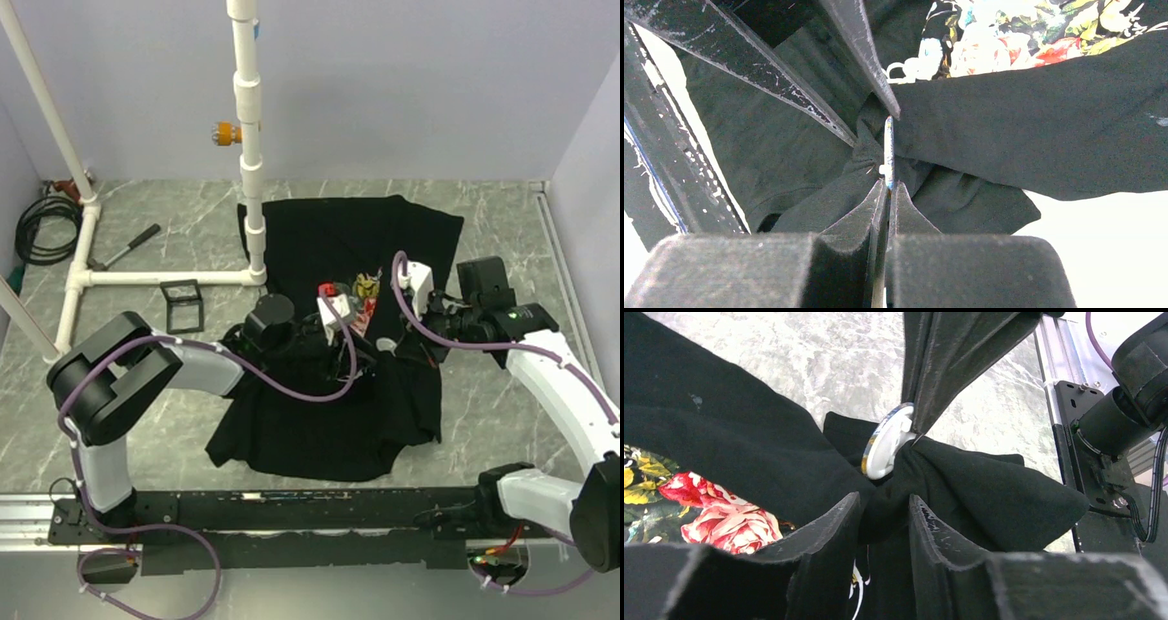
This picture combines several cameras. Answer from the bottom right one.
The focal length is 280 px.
[INFO] depth at the garment at (720,434): 206 millimeters
[INFO] the garment at (720,434) offset from gripper (L/R): Left: 125 millimeters
[INFO] distance from camera to the brooch at (886,444): 130 millimeters
